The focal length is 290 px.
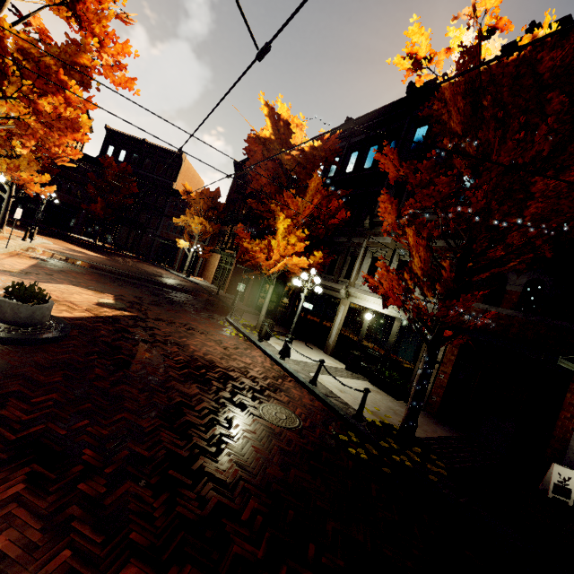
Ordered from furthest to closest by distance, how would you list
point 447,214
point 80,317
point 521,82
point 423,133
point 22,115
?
1. point 423,133
2. point 22,115
3. point 80,317
4. point 447,214
5. point 521,82

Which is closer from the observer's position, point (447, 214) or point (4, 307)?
point (4, 307)

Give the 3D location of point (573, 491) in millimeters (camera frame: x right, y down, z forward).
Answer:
(6864, 4909, 6875)

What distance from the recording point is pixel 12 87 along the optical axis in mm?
8602

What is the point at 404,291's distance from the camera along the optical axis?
6.61 meters

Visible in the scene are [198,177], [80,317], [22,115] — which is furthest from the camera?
[198,177]

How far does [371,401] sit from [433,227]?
5832 millimetres

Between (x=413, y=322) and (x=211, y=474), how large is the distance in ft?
17.1

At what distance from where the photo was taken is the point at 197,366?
777 centimetres

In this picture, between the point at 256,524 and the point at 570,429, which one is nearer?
the point at 256,524

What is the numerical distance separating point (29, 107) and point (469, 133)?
12.6m

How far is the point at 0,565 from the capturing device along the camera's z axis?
90.5 inches

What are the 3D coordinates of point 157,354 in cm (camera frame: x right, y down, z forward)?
(-344, 180, 761)

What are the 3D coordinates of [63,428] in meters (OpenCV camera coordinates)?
(-3.08, 1.95, 3.95)

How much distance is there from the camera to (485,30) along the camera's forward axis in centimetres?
572

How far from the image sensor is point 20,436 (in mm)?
3576

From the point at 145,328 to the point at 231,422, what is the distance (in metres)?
5.40

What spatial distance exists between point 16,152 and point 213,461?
23138 millimetres

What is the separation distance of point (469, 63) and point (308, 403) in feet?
29.1

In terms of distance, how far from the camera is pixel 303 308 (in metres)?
18.3

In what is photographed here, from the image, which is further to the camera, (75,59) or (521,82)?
(75,59)

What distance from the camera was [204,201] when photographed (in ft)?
104
